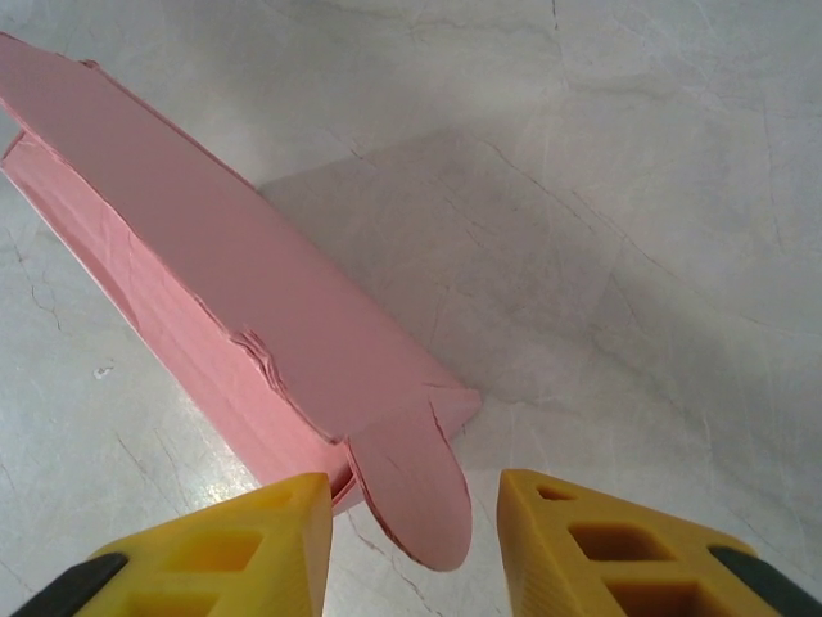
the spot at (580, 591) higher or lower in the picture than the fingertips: lower
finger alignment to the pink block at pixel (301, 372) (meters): left 0.020, up 0.024
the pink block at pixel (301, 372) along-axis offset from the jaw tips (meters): 0.006
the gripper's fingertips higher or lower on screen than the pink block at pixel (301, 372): lower
